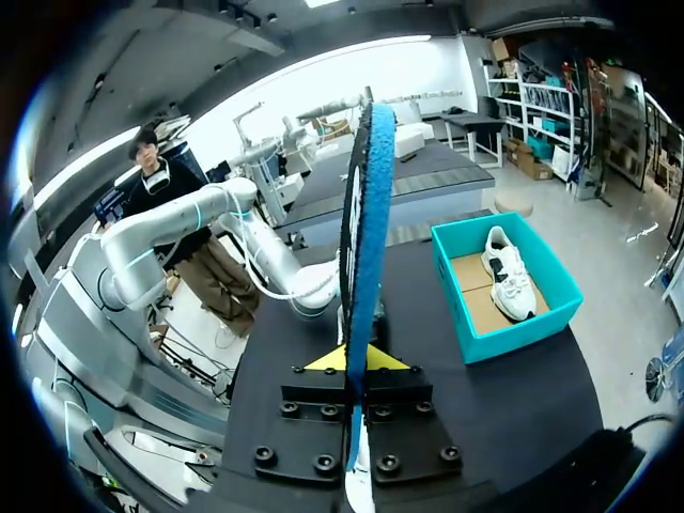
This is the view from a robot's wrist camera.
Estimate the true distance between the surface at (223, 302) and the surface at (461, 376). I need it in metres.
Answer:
1.585 m
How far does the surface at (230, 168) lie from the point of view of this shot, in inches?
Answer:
168.3 in
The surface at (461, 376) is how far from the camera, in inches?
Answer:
16.7 in
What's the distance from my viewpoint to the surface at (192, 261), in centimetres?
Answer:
118.2 cm
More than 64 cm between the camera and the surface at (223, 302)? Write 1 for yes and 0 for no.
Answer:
1
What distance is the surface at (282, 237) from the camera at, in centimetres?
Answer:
193.9 cm
